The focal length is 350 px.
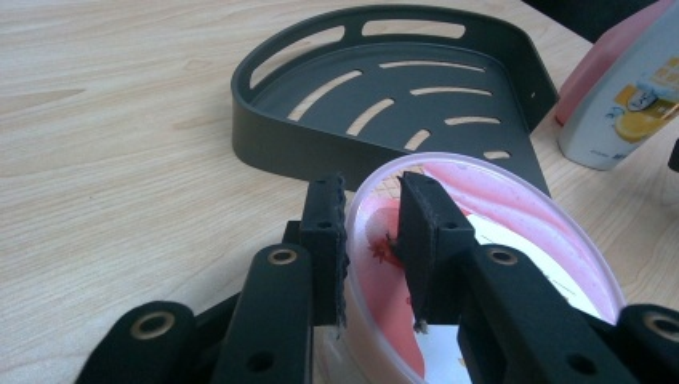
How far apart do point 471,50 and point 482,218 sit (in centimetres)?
29.3

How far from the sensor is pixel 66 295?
14.1cm

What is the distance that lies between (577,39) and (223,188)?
519 millimetres

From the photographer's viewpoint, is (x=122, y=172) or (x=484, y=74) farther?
(x=484, y=74)

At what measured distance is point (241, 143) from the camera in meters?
0.197

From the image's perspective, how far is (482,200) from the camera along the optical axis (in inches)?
4.61

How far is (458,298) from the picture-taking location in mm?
76

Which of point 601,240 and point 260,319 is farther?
point 601,240

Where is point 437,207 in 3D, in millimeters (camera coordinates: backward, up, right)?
(-83, -4, 24)

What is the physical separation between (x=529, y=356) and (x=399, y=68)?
11.56 inches

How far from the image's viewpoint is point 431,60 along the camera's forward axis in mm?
330

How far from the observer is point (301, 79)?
0.868 feet

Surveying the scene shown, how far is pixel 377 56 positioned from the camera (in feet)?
1.016

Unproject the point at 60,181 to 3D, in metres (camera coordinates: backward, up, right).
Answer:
(-0.172, 0.005, -0.139)

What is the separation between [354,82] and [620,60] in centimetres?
18.3

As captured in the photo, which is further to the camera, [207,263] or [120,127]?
[120,127]

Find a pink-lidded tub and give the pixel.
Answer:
(497, 240)

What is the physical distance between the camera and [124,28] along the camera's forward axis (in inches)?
10.38
